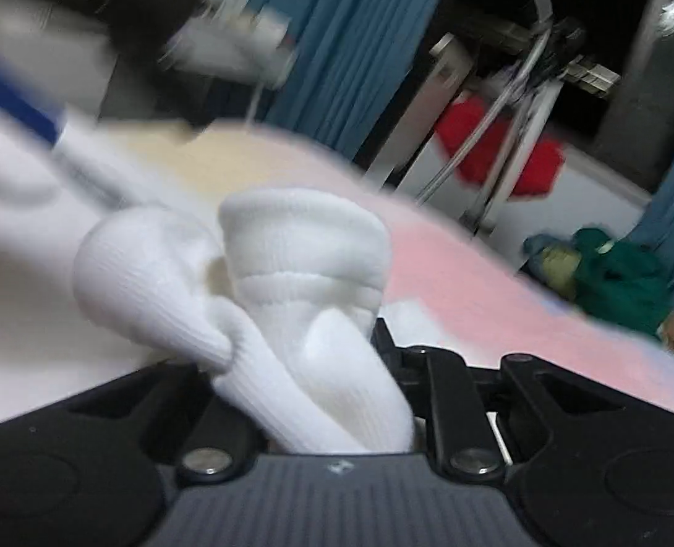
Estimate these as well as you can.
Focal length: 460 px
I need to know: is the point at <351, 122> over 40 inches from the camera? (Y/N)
Y

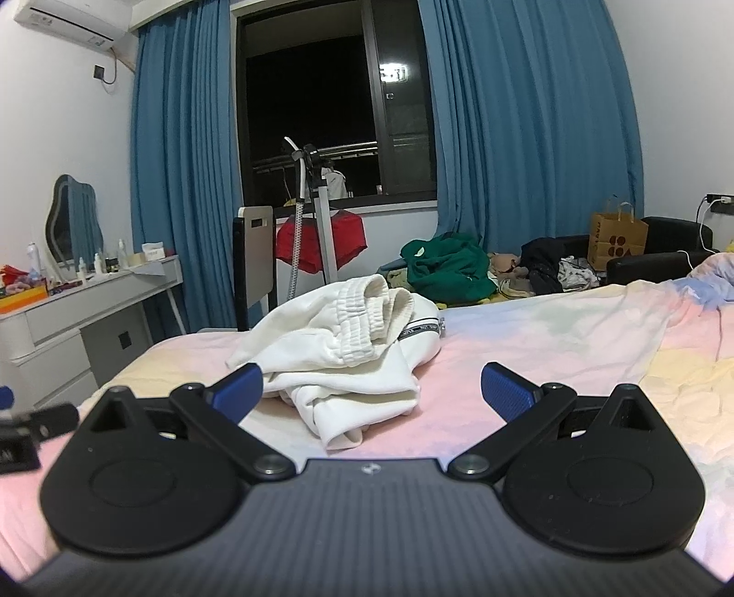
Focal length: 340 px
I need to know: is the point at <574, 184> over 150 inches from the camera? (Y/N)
N

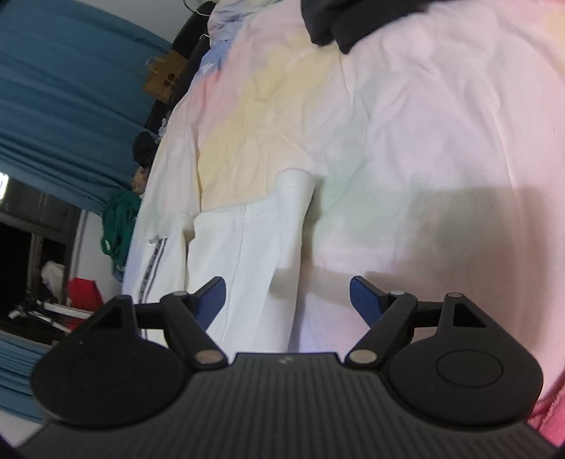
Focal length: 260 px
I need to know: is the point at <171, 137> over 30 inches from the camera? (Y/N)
N

